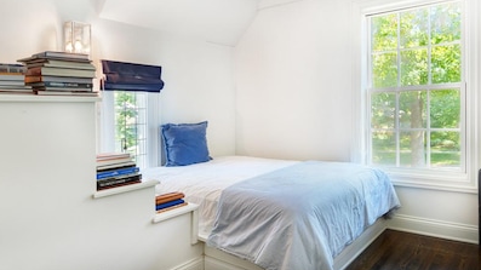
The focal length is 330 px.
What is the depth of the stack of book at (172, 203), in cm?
233.5
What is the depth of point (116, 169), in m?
2.010
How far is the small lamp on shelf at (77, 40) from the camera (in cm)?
287.1
